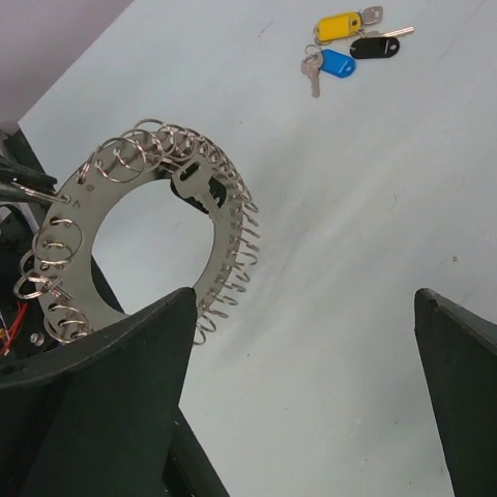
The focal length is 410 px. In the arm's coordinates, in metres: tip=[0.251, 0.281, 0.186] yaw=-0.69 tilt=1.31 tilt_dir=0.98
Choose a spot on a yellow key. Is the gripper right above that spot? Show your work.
Yellow key: at (338, 26)
Going straight down, the gripper lands at: (388, 358)
Gap right in the image ~ -0.018 m
Gap up in the image ~ 0.322 m
Image right, in the arm's axes = (cos(yaw), sin(yaw)) = (cos(-0.69), sin(-0.69)) = (0.771, -0.637)
Image up, in the arm's axes = (-sin(yaw), cos(yaw)) = (0.637, 0.771)
Move = gap right * image right + gap up * image up = -0.018 * (0.771, -0.637) + 0.322 * (0.637, 0.771) = (0.191, 0.260) m
Target = tip + move = (0.251, 0.281) + (0.191, 0.260) = (0.442, 0.541) m
Length of the move = sqrt(0.191**2 + 0.260**2) = 0.323 m
Lined up (within 0.02 m)? 0.323 >= 0.02, so no
